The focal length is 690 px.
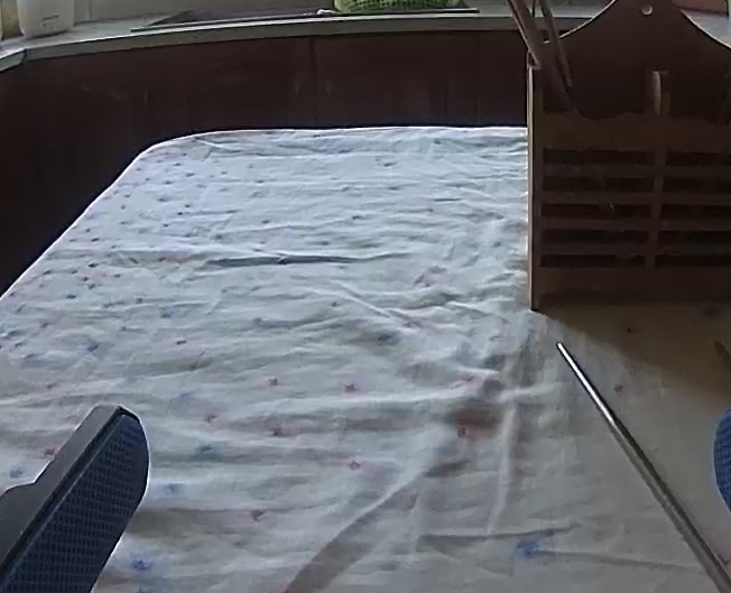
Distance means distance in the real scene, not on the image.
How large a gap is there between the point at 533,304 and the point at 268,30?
46.02 inches

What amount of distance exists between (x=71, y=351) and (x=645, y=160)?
337 millimetres

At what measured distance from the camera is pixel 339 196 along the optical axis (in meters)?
0.573

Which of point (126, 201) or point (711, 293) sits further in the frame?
point (126, 201)

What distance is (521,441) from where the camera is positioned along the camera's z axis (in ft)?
0.964

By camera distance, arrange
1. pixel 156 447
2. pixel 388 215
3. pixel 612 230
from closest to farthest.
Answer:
pixel 156 447 → pixel 612 230 → pixel 388 215

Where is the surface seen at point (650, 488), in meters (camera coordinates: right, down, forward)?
(0.114, 0.081, 0.258)

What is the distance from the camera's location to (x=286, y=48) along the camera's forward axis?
139.4 cm

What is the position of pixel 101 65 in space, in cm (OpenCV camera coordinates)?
(-60.6, -50.0, 141.9)

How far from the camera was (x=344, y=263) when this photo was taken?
0.460m

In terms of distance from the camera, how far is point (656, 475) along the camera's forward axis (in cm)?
26.2

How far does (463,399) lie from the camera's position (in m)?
0.321

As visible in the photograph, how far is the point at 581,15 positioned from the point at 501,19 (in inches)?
7.58

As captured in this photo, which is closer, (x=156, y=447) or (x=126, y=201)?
(x=156, y=447)

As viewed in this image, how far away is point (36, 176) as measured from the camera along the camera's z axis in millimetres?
1522

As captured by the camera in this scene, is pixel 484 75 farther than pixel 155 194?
Yes

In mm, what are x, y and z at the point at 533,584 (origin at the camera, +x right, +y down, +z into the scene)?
(56, 103, 225)

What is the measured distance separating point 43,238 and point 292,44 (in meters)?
0.775

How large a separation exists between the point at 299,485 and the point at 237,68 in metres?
1.296

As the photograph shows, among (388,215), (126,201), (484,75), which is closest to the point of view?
(388,215)

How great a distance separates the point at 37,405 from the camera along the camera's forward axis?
330 millimetres

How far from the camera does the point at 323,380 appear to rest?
1.132 feet

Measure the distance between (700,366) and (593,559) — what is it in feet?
0.474
